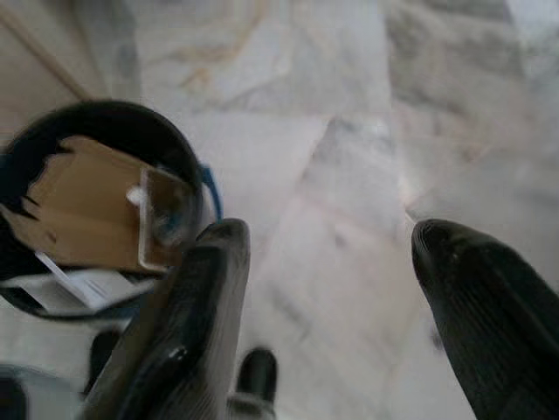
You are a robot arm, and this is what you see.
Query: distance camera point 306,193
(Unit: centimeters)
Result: Approximately 72.2 centimeters
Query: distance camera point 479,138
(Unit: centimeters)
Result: Approximately 76.9 centimeters
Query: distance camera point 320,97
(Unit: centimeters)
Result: Approximately 77.8 centimeters
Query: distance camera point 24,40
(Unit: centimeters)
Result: Approximately 49.6 centimeters
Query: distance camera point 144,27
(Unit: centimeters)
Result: Approximately 84.9 centimeters
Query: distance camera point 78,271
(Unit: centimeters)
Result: Approximately 43.7 centimeters
